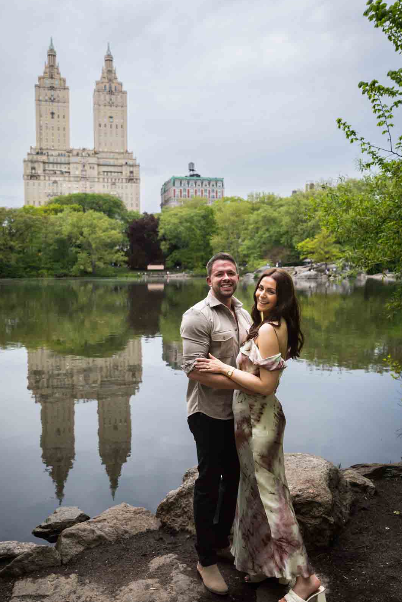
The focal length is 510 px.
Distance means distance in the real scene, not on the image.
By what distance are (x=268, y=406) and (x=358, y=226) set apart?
5.35m

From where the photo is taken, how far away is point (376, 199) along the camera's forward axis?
762 cm

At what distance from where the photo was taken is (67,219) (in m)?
61.3

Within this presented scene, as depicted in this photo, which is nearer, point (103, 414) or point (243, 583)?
point (243, 583)

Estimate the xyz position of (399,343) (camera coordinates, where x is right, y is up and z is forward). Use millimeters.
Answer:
(5580, -1183, 14352)

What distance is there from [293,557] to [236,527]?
43 cm

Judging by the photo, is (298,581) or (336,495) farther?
(336,495)

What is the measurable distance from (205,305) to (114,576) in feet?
6.33

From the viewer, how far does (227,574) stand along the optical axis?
11.0 ft

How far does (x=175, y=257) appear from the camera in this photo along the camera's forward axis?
223 ft

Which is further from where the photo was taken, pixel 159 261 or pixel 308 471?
pixel 159 261

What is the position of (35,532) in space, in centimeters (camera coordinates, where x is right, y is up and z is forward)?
(-157, -219, 482)

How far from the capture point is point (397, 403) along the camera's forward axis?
9.00m

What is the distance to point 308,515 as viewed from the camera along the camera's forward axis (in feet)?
12.3

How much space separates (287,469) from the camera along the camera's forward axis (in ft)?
13.6

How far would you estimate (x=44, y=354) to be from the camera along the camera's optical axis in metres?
13.1

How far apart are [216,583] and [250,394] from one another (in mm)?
1195

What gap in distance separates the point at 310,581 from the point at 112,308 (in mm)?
21269

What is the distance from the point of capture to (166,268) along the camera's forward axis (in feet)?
227

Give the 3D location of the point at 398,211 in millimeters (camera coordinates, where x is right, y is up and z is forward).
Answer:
(2585, 1173, 6651)

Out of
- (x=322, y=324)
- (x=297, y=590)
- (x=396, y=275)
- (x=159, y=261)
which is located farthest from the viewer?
(x=159, y=261)

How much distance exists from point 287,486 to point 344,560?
0.69 m

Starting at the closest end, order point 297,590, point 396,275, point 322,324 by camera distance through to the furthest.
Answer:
point 297,590, point 396,275, point 322,324
